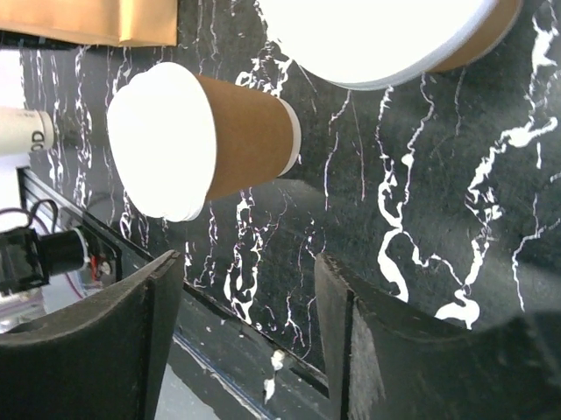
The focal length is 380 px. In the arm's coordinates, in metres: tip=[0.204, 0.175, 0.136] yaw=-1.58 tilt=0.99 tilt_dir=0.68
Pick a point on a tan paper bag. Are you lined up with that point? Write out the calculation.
Tan paper bag: at (106, 22)
Going straight down, the gripper lands at: (389, 217)
Gap right in the picture ≈ -0.208 m
Gap up in the picture ≈ 0.144 m
Picture right, in the arm's axes = (cos(yaw), sin(yaw)) = (cos(-1.58), sin(-1.58)) = (-0.009, -1.000)
Picture up, in the arm's axes = (-sin(yaw), cos(yaw)) = (1.000, -0.009)
Move = gap right × picture right + gap up × picture up = -0.208 × (-0.009, -1.000) + 0.144 × (1.000, -0.009) = (0.146, 0.207) m
Target = tip + move = (0.204, 0.175) + (0.146, 0.207) = (0.350, 0.382) m
Length of the move = √(0.146² + 0.207²) = 0.253 m
Lined up (within 0.02 m)? 0.253 ≥ 0.02, so no
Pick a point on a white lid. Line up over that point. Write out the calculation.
White lid: at (160, 118)
Going straight down, the gripper lands at: (389, 217)
Gap right in the picture ≈ -0.078 m
Gap up in the picture ≈ 0.059 m
Picture right, in the arm's axes = (cos(yaw), sin(yaw)) = (cos(-1.58), sin(-1.58)) = (-0.009, -1.000)
Picture up, in the arm's axes = (-sin(yaw), cos(yaw)) = (1.000, -0.009)
Move = gap right × picture right + gap up × picture up = -0.078 × (-0.009, -1.000) + 0.059 × (1.000, -0.009) = (0.060, 0.077) m
Target = tip + move = (0.204, 0.175) + (0.060, 0.077) = (0.264, 0.252) m
Length of the move = √(0.060² + 0.077²) = 0.098 m
Lined up before the move (within 0.02 m)? 0.098 ≥ 0.02, so no
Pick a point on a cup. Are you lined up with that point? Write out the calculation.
Cup: at (204, 135)
Going straight down, the gripper lands at: (389, 217)
Gap right in the picture ≈ -0.055 m
Gap up in the picture ≈ 0.049 m
Picture right, in the arm's axes = (cos(yaw), sin(yaw)) = (cos(-1.58), sin(-1.58)) = (-0.009, -1.000)
Picture up, in the arm's axes = (-sin(yaw), cos(yaw)) = (1.000, -0.009)
Move = gap right × picture right + gap up × picture up = -0.055 × (-0.009, -1.000) + 0.049 × (1.000, -0.009) = (0.049, 0.055) m
Target = tip + move = (0.204, 0.175) + (0.049, 0.055) = (0.253, 0.230) m
Length of the move = √(0.049² + 0.055²) = 0.074 m
Lined up (within 0.02 m)? 0.074 ≥ 0.02, so no
